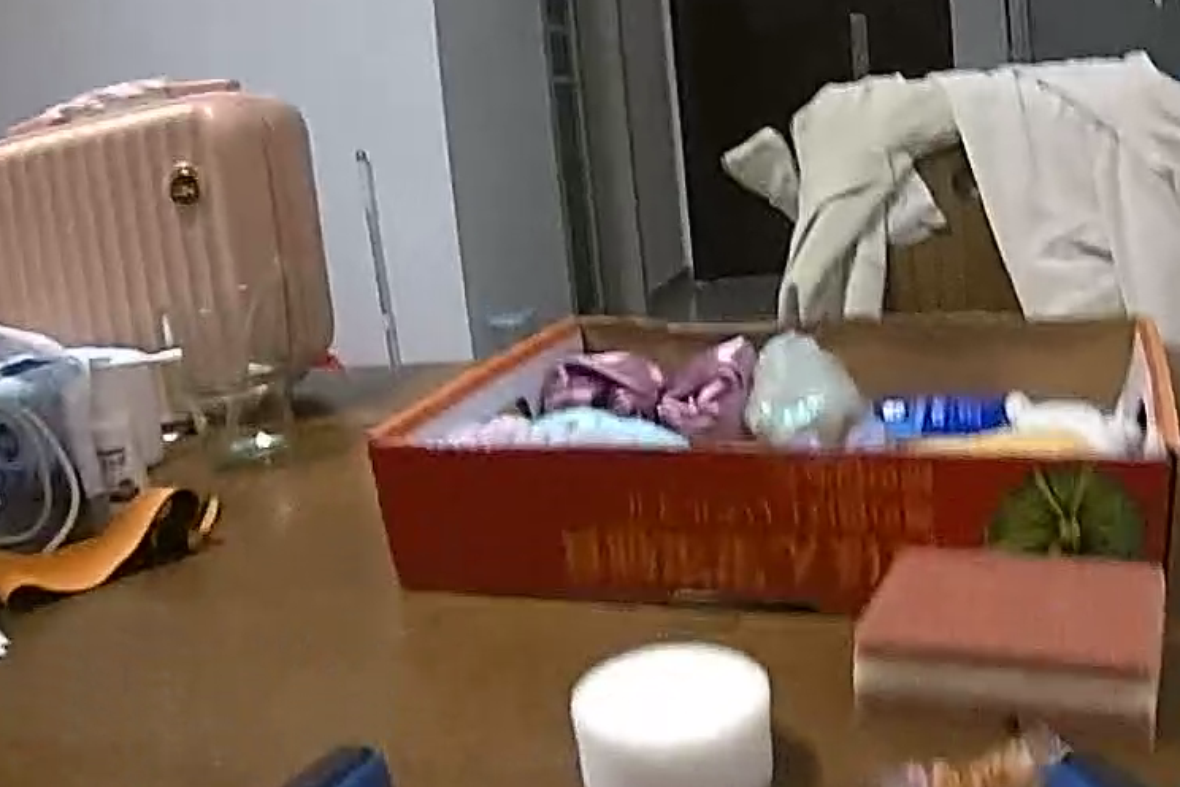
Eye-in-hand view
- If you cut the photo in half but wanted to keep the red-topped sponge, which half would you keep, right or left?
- right
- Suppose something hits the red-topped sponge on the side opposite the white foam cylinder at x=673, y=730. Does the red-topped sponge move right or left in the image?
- left
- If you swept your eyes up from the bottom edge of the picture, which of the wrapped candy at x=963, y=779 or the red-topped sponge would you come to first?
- the wrapped candy
